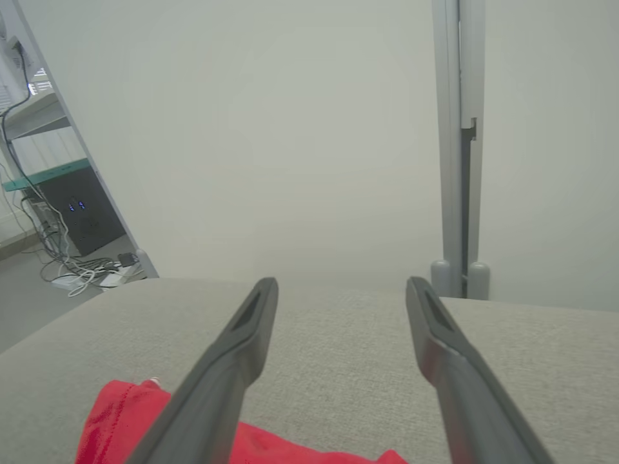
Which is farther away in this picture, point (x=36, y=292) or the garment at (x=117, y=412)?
Point (x=36, y=292)

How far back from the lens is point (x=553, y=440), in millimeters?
166 millimeters

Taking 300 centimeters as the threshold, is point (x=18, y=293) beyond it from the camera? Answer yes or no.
No

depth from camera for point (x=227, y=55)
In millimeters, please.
662 millimeters

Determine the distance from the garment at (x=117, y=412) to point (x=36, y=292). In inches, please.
71.6 inches

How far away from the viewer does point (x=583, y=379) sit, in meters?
0.200 meters

